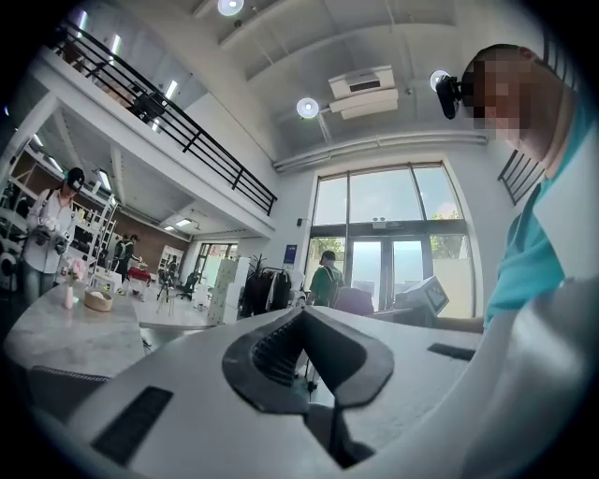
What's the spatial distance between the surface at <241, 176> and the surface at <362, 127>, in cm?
Approx. 372 cm
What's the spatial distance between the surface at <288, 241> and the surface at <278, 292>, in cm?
Approx. 126 cm
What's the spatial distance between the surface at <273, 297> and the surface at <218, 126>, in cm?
Approx. 411 cm
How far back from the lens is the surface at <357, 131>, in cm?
Approx. 344 cm
